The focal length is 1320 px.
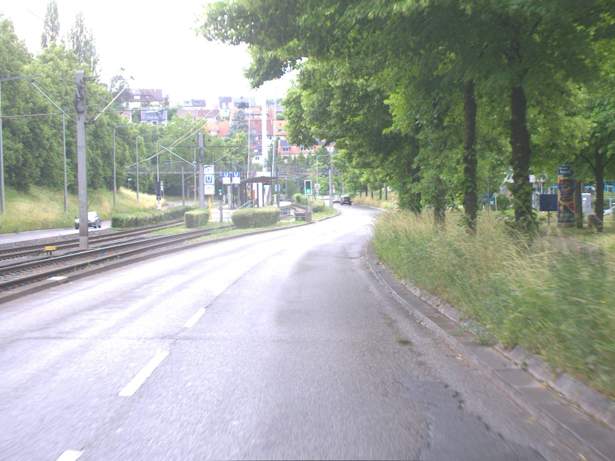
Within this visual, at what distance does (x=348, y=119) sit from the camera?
42.4 meters

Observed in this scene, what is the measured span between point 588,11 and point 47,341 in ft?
26.8

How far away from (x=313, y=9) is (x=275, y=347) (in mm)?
6563

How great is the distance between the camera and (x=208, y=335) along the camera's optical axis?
638 inches

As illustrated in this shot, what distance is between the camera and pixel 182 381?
11.9m

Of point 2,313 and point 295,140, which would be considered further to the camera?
point 295,140

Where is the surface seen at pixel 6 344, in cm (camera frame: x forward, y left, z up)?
(1507, 344, -130)

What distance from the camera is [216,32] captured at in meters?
18.6

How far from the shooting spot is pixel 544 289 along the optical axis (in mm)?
12553

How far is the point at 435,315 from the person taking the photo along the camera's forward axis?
18.8m

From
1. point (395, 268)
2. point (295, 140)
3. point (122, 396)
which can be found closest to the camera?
point (122, 396)

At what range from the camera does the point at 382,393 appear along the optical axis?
11331 millimetres

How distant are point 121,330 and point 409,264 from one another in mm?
12574

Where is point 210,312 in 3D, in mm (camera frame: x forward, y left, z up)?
(19530, 1446, -1200)

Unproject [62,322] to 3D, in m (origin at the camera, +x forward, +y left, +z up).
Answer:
(18.04, 3.35, -1.25)

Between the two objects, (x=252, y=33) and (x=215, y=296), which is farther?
(x=215, y=296)

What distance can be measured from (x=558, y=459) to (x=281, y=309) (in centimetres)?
1241

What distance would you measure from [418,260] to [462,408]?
53.5 ft

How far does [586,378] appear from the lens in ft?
33.7

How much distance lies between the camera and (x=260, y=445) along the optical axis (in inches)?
343

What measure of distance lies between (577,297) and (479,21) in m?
7.08

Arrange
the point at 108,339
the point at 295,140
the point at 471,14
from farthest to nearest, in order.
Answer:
1. the point at 295,140
2. the point at 471,14
3. the point at 108,339
